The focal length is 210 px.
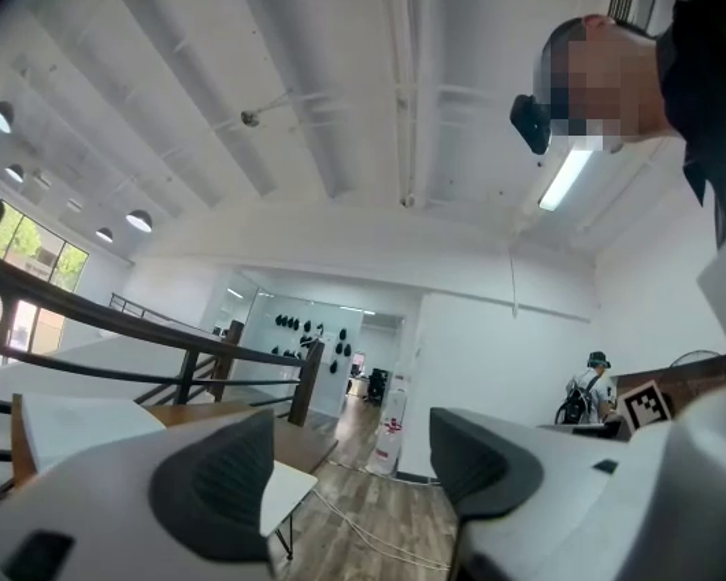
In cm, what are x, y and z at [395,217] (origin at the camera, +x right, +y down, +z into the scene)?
(45.2, -103.3, 282.9)

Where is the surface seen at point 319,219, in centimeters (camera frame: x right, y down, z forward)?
(-64.4, -107.7, 302.6)

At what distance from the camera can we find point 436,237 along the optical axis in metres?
2.603

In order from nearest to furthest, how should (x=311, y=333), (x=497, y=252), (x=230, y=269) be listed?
(x=497, y=252) → (x=230, y=269) → (x=311, y=333)

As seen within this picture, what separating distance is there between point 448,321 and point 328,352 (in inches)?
107.91

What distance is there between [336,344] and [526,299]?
343.7 cm

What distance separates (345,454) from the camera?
1988mm

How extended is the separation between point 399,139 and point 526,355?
9.044ft

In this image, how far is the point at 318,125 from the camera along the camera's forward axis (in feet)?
6.806

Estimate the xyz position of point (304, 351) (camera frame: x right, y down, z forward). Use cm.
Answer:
(-125.7, 130.9, 420.0)

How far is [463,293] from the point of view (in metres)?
2.259

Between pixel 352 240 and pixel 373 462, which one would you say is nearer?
pixel 373 462

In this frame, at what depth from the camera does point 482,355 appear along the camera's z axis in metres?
2.017

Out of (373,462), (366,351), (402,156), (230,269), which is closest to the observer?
(373,462)

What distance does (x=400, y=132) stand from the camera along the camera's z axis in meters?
1.899

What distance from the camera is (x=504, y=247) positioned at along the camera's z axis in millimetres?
2416

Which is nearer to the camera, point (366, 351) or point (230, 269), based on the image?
point (230, 269)

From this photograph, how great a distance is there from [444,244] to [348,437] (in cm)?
302.6

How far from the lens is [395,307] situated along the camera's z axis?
4.179 metres

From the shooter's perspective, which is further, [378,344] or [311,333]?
[378,344]

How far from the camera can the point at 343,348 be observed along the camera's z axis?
13.591 feet

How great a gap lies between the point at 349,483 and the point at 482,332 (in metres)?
2.061

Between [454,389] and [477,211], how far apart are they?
7.811 feet
